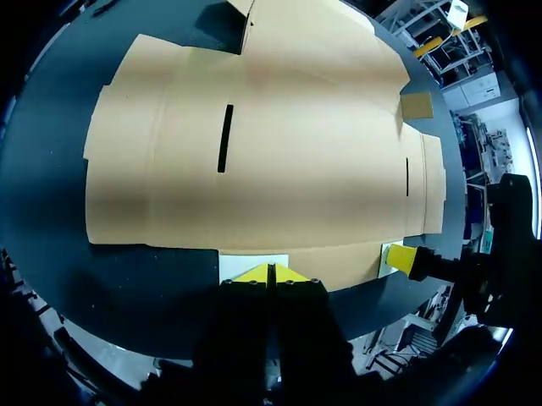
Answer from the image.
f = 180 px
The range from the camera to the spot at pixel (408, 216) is 15.8 centimeters.
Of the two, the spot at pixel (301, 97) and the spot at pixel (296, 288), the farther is the spot at pixel (301, 97).
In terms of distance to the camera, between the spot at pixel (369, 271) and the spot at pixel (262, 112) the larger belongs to the spot at pixel (369, 271).
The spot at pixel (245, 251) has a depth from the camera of 10.5 centimeters.
